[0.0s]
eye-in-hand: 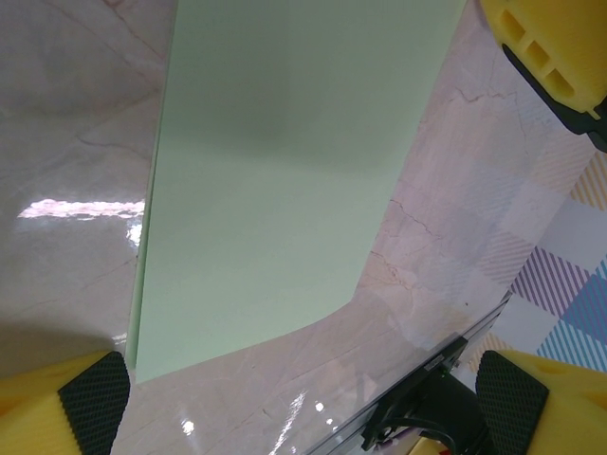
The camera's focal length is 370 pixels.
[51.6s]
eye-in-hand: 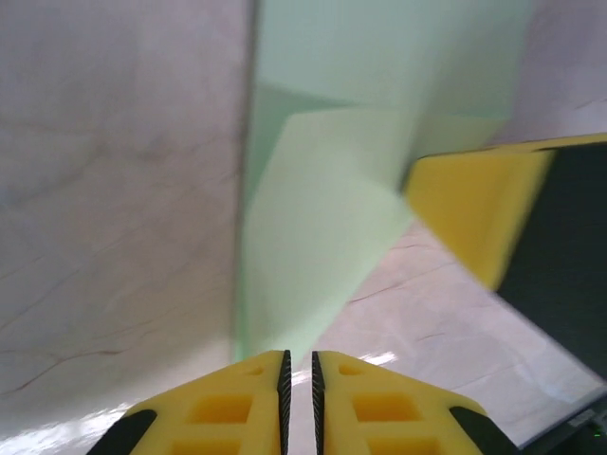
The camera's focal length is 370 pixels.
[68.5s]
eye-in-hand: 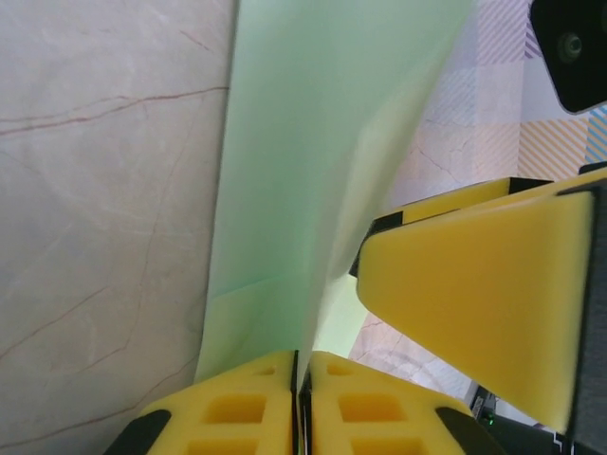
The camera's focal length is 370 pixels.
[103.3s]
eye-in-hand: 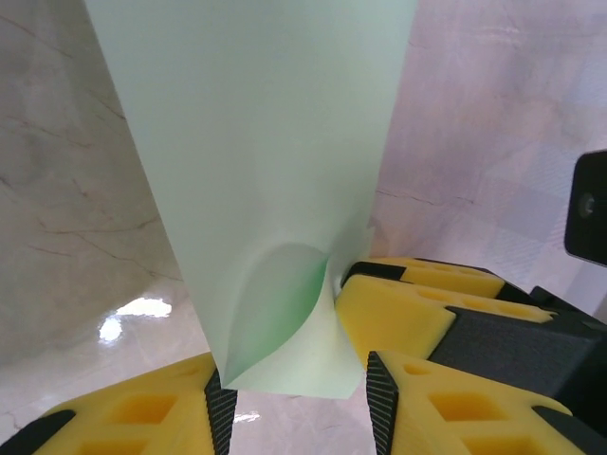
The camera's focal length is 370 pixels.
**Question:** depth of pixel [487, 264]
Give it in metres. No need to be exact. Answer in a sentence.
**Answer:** The depth is 0.27 meters.

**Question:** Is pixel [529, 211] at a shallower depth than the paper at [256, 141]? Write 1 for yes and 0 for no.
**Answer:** 0

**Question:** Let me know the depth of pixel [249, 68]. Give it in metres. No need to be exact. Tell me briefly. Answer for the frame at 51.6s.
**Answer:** Roughly 0.08 meters.

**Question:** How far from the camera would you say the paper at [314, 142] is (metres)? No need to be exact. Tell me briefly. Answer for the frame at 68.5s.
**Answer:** Close to 0.10 meters.

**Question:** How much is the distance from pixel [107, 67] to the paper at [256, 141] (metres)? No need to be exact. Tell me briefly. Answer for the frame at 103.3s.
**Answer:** Roughly 0.04 meters in a straight line.

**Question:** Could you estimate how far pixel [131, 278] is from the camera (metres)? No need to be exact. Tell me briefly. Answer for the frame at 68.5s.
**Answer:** Approximately 0.07 meters.

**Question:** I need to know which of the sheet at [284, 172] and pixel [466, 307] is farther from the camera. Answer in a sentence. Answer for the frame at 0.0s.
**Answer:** My answer is pixel [466, 307].

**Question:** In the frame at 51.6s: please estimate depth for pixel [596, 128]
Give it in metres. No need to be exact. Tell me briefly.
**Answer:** About 0.17 meters from the camera.

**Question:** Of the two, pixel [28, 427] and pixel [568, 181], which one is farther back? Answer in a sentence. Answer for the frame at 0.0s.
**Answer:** That's pixel [568, 181].

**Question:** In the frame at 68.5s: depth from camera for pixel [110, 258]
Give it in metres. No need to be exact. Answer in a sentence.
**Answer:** I'd estimate 0.06 meters.

